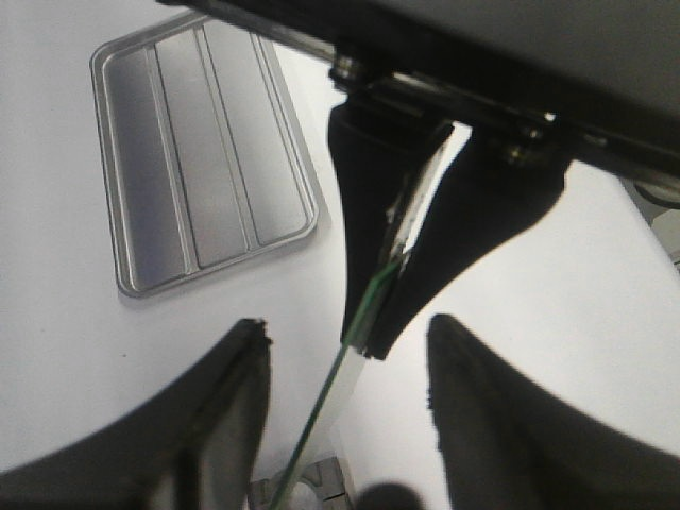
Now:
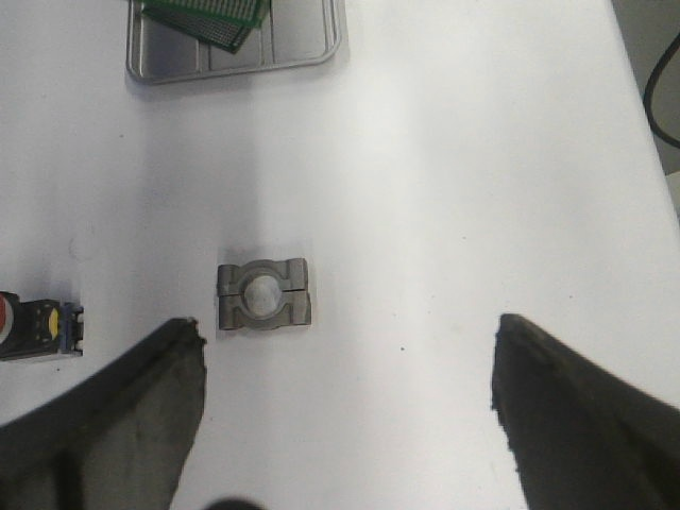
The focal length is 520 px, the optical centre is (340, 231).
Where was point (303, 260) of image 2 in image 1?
[334, 460]
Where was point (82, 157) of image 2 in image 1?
[89, 388]
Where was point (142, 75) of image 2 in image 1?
[134, 288]
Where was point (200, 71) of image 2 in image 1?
[190, 272]
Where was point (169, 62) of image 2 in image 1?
[158, 268]
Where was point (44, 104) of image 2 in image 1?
[43, 339]
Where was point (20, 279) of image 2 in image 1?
out of view
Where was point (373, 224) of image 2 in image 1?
[396, 397]
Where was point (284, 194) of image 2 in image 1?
[298, 383]
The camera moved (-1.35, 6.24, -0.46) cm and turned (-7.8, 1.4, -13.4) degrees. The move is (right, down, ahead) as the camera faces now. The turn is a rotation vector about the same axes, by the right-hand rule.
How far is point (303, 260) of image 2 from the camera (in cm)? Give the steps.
Match in image 1: (334, 460)
Lens distortion: small
With the camera's turn undone = (334, 460) rotated by (7.8, -1.4, 13.4) degrees = (279, 372)
Parallax in y = 372 − 260 = 112 px
Pixels from centre = 372 − 231 = 141 px
Depth = (focal length × move down − pixels from centre × move ahead) ÷ parallax = (520 × 6.24 − 141 × (-0.46)) ÷ 112 = (3244.8 − (-64.86)) ÷ 112 = 3309.66 ÷ 112 = 29.6 cm
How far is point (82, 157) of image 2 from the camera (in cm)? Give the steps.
Match in image 1: (89, 388)
Lens distortion: small
With the camera's turn undone = (89, 388) rotated by (7.8, -1.4, 13.4) degrees = (58, 253)
Parallax in y = 253 − 157 = 96 px
Pixels from centre = 253 − 231 = 22 px
Depth = (focal length × move down − pixels from centre × move ahead) ÷ parallax = (520 × 6.24 − 22 × (-0.46)) ÷ 96 = (3244.8 − (-10.12)) ÷ 96 = 3254.92 ÷ 96 = 33.9 cm
